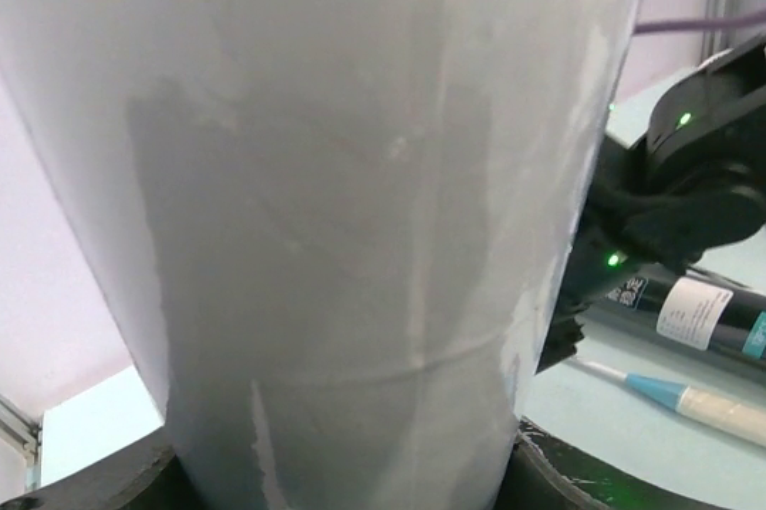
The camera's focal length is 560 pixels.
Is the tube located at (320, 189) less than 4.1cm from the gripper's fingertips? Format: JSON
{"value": false}
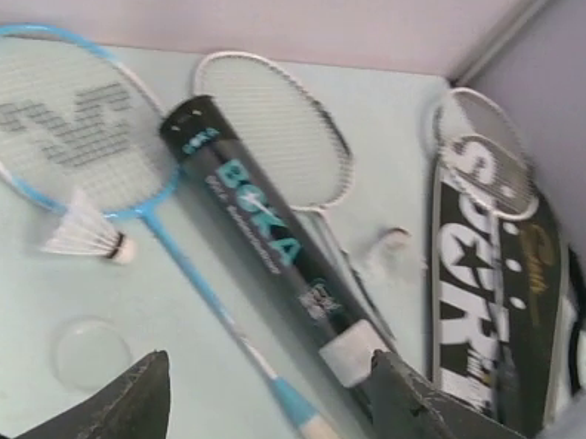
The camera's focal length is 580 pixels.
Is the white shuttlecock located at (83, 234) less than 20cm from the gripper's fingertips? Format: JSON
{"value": false}
